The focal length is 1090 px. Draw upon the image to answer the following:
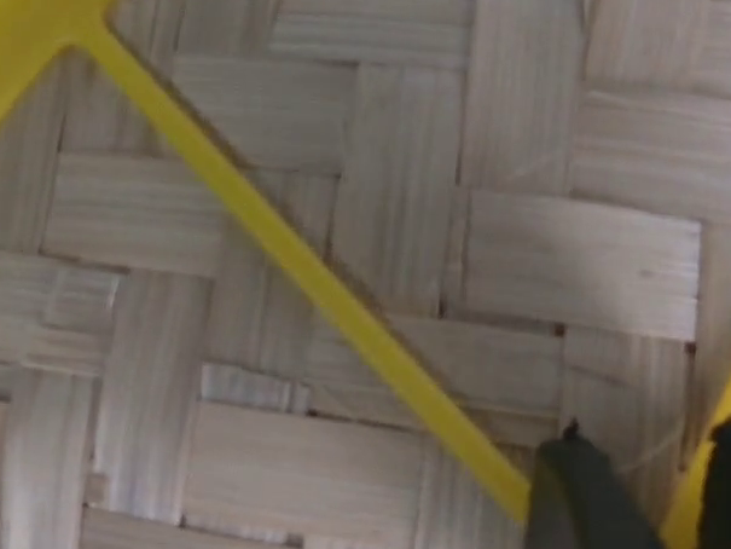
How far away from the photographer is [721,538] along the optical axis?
10.8 cm

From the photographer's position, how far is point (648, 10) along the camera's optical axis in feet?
0.462

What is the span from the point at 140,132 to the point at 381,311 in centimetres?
3.9

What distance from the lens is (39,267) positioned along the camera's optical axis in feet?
0.456

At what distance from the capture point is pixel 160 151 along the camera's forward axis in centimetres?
14.0

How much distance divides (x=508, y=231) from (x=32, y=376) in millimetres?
62

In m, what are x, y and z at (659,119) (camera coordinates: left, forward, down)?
(-0.035, 0.138, -0.019)

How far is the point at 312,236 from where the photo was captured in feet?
0.450

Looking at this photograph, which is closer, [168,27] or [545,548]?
[545,548]

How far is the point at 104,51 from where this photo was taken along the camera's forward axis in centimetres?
14.2

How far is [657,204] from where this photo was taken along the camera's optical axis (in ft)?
0.446

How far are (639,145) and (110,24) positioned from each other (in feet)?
0.227

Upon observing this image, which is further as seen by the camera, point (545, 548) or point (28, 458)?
point (28, 458)

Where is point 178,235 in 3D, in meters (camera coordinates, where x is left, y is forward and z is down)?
(0.024, 0.138, -0.005)

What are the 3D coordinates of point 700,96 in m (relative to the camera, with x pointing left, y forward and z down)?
(-0.040, 0.139, -0.022)

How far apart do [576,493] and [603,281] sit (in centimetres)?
4.0

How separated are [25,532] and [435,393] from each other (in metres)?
0.053

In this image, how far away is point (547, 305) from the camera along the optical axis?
0.134m

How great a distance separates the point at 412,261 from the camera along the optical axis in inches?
5.34

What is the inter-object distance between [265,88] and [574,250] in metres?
0.044
